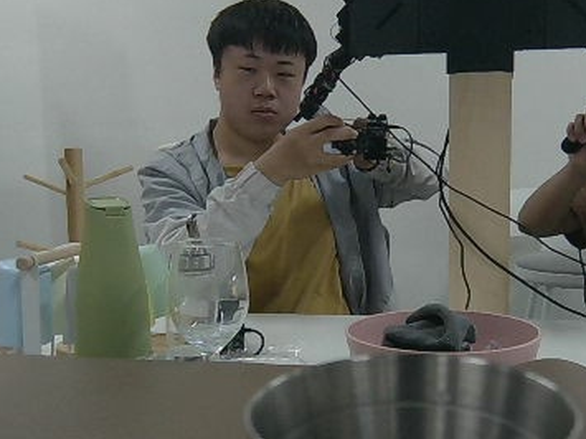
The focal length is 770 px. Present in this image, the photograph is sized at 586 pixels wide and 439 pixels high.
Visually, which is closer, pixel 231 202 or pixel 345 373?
pixel 345 373

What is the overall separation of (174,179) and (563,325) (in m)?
0.723

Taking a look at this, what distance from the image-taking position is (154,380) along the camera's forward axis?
0.591m

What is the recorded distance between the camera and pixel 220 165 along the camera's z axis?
142.7 centimetres

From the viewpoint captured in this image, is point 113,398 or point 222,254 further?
point 222,254

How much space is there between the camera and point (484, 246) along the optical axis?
1.155 metres

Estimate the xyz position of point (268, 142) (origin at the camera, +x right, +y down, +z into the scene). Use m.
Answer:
(-0.044, -0.138, 1.405)

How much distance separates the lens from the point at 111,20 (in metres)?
2.657

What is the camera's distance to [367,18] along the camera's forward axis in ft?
3.885

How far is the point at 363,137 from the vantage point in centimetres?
134.0

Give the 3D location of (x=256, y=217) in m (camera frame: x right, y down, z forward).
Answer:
(-0.060, -0.004, 1.280)

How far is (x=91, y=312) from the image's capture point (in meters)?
0.711

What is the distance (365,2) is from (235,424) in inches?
33.37

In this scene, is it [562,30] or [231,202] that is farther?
[231,202]

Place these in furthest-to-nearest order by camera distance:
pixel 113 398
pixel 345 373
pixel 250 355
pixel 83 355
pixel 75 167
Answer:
1. pixel 75 167
2. pixel 250 355
3. pixel 83 355
4. pixel 113 398
5. pixel 345 373

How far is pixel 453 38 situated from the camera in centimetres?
115.0

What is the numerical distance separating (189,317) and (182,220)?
639mm

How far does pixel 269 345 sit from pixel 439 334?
16.10 inches

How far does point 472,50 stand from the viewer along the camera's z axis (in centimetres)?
114.6

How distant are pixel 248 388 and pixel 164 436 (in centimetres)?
10.5

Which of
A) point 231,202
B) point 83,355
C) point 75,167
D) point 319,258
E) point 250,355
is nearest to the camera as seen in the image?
point 83,355

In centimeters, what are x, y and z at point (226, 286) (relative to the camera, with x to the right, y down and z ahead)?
(-6.3, 6.5, 74.2)

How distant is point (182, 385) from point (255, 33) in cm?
86.5
